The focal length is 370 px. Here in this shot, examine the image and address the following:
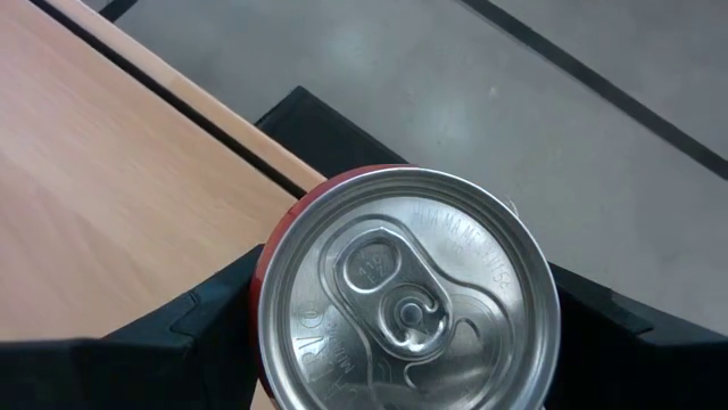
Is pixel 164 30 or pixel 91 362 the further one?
pixel 164 30

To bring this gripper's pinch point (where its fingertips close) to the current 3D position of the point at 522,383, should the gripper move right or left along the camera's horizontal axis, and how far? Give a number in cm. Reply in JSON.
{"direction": "right", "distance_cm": 1.7}

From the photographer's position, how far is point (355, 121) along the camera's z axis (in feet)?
4.121

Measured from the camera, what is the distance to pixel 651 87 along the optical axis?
1.370 meters

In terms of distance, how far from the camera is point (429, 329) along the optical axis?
0.206 ft

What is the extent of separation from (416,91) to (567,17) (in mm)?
704

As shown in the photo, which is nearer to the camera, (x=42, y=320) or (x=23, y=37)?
(x=42, y=320)

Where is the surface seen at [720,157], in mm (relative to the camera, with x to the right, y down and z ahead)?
(1282, -156, 1303)

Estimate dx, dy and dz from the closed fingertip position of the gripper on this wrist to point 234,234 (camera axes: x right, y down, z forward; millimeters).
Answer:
(-80, -1, 94)

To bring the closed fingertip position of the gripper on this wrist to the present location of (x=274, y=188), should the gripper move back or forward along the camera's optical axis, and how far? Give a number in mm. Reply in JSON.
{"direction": "forward", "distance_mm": 101}

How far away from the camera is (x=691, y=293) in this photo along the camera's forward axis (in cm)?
118.3

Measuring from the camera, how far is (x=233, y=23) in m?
1.335

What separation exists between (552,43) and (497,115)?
399 millimetres

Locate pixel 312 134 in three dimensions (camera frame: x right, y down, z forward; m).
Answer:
(-0.104, -0.141, 0.782)

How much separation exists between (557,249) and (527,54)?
0.724 metres

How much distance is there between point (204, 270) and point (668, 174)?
1595mm

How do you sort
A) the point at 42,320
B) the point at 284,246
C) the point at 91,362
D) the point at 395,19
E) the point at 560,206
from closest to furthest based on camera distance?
the point at 91,362 < the point at 284,246 < the point at 42,320 < the point at 560,206 < the point at 395,19

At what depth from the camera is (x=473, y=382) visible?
0.063 metres

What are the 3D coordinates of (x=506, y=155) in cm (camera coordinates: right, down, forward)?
(49.9, -15.8, 126.3)

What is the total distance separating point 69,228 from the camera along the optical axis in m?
0.201

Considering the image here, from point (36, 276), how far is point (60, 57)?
0.432 ft

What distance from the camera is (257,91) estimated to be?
4.147 ft

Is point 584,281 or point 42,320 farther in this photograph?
point 42,320

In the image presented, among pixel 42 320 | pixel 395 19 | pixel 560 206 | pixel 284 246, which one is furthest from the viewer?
pixel 395 19

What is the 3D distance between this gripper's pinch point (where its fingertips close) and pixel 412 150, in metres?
1.162

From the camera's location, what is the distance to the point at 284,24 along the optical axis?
52.82 inches
